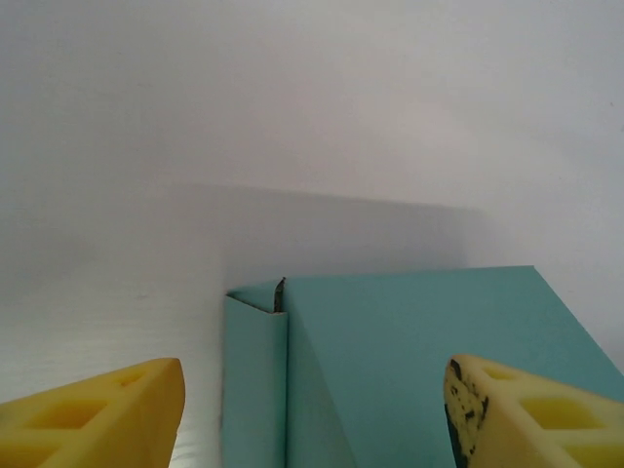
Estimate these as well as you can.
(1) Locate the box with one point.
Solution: (409, 362)
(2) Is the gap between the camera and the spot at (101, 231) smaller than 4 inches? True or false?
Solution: false
